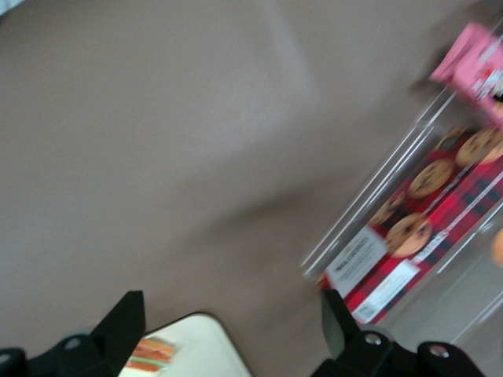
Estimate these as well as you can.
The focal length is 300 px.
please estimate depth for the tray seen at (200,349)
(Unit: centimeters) Looks like 43.5 centimetres.
